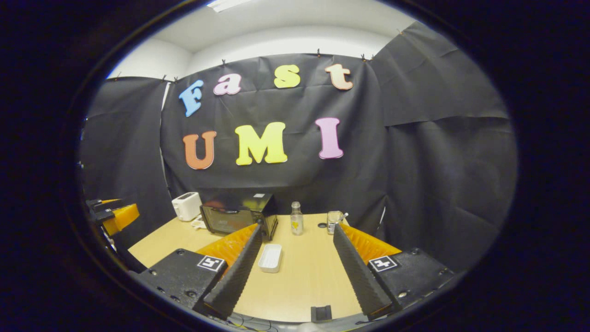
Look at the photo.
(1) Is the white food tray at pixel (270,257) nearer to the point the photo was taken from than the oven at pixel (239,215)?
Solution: Yes
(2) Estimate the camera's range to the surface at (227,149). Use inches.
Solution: 36.1 inches
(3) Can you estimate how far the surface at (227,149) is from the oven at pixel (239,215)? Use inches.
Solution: 22.2 inches
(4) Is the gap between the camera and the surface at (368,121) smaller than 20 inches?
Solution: No
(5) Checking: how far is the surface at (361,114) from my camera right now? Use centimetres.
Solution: 86.3 centimetres
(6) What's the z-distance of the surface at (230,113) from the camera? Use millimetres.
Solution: 890 millimetres
